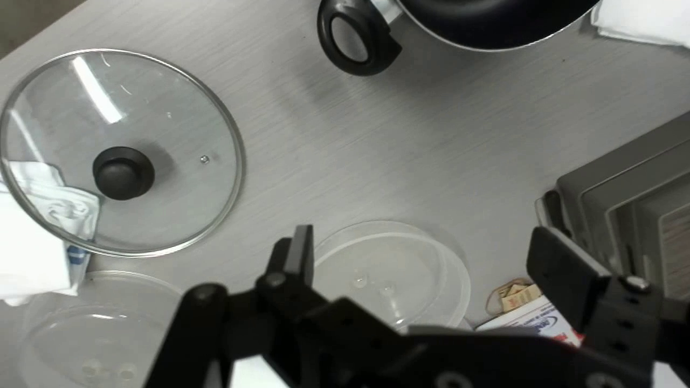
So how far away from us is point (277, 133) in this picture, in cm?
45.9 centimeters.
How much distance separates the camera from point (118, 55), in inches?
15.6 inches.
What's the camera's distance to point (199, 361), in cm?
8.4 centimeters.
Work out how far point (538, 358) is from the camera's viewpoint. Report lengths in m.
0.089 meters.
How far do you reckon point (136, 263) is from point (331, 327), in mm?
509 millimeters.
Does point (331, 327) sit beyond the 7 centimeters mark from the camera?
Yes.
